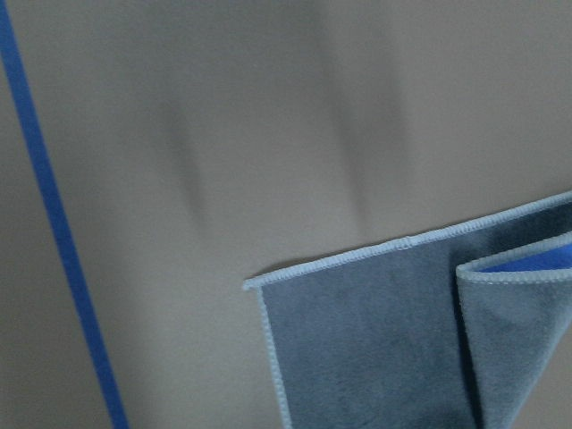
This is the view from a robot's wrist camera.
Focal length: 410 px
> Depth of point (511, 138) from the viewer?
~0.254 m
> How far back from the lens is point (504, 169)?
~0.258 m
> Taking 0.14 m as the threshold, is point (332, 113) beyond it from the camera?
yep
